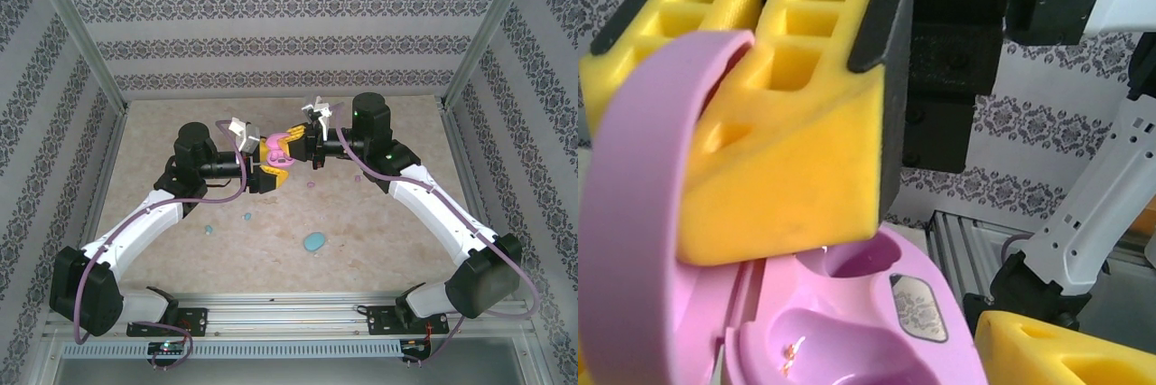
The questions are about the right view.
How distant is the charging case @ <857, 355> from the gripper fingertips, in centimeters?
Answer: 2.7
